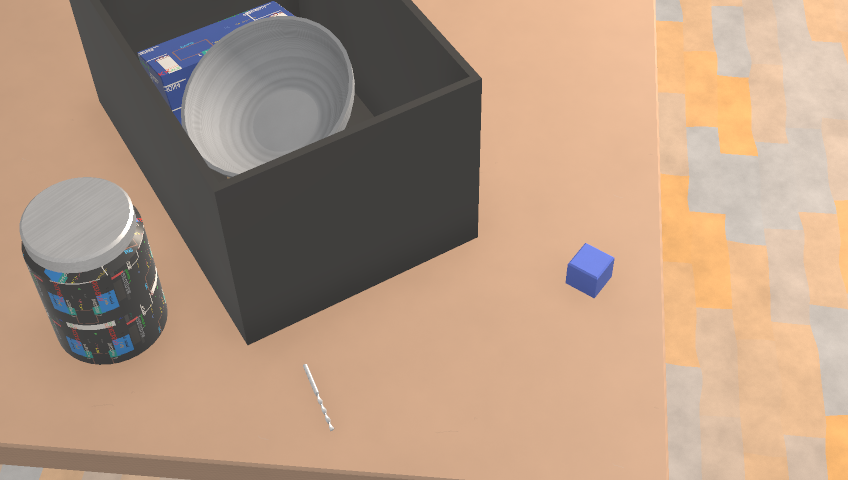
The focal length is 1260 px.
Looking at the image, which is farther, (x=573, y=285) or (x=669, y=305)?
(x=669, y=305)

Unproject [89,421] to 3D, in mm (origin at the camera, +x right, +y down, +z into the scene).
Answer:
(-236, 128, 888)

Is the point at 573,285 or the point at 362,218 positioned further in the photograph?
the point at 573,285

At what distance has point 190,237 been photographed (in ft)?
3.136

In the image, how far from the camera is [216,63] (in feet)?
3.201

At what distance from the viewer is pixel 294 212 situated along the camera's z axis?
2.791 feet

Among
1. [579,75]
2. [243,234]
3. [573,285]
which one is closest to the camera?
[243,234]

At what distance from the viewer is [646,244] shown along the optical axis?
3.221 ft

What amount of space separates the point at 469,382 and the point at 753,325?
1.135 metres

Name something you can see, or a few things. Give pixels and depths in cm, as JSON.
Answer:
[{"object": "bowl", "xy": [267, 93], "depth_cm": 98.8}]

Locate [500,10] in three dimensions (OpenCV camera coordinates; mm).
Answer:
(71, -212, 1161)

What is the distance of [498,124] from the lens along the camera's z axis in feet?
3.503

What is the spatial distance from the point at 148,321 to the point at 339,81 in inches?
9.08

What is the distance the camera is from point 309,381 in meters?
0.904

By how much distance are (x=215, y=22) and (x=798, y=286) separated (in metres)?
1.205

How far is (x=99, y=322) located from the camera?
87.2 cm

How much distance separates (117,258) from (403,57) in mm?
267

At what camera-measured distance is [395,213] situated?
2.990 ft
